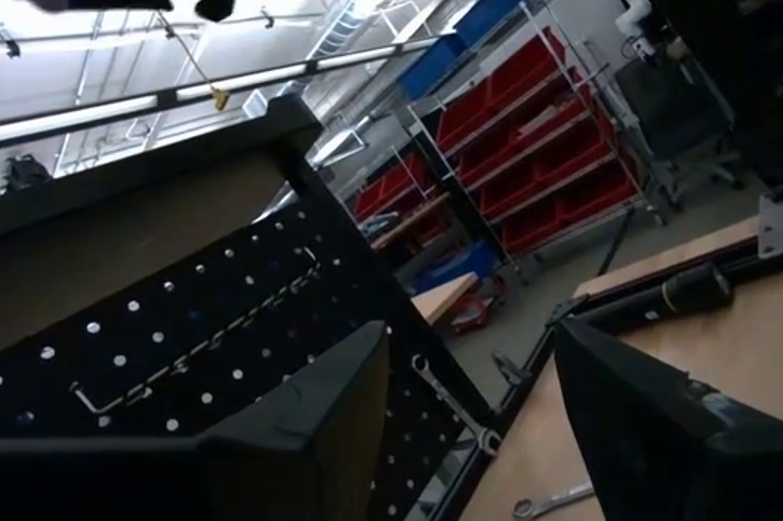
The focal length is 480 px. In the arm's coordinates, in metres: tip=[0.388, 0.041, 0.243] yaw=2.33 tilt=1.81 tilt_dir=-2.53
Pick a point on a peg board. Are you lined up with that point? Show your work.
Peg board: at (154, 364)
Spot straight below the gripper: below the image
Offset right in the image: about -0.245 m
Offset up in the image: about 0.262 m
Image right, in the arm's axes = (cos(yaw), sin(yaw)) = (cos(2.33), sin(2.33)) = (-0.688, 0.725)
Image up, in the arm's axes = (-sin(yaw), cos(yaw)) = (-0.725, -0.688)
Move = offset right * image right + offset up * image up = -0.245 * (-0.688, 0.725) + 0.262 * (-0.725, -0.688) = (-0.021, -0.358) m
New position = tip + move = (0.388, 0.041) + (-0.021, -0.358) = (0.367, -0.317) m
Length of the move = sqrt((-0.021)^2 + (-0.358)^2) = 0.359 m
Lined up (within 0.02 m)? 0.359 >= 0.02, so no
